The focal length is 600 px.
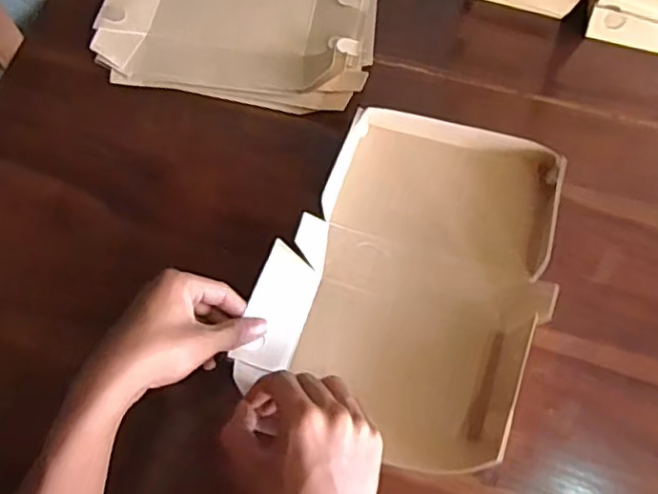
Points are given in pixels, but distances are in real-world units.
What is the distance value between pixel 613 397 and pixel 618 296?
3.38 inches

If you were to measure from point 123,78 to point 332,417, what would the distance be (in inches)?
15.45

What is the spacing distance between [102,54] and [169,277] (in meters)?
0.283

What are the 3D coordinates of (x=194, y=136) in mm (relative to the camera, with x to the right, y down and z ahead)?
(-125, -102, 558)

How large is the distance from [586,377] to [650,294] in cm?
9.5

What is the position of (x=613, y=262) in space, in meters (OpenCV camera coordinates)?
(0.246, 0.014, 0.522)

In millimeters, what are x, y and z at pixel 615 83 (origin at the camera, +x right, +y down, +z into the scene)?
(310, -177, 653)

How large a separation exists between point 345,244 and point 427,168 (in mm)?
103

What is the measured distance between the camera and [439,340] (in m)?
0.498

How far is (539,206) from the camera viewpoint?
52.7cm

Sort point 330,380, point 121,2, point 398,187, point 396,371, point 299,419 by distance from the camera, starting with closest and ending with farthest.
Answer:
point 299,419
point 330,380
point 396,371
point 398,187
point 121,2

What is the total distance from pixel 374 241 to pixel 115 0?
0.367 metres

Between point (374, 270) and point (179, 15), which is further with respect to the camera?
point (179, 15)

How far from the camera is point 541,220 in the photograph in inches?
20.62

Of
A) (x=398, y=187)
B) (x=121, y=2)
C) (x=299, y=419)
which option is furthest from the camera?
(x=121, y=2)

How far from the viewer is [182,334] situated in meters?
0.408

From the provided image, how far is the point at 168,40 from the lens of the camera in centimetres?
60.6

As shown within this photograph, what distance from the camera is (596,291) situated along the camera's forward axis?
0.518m

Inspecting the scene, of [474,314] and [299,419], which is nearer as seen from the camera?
[299,419]

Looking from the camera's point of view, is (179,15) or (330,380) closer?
(330,380)

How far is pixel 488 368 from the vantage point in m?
0.484

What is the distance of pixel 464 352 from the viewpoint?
491 millimetres

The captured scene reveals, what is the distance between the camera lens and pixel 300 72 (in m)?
0.589
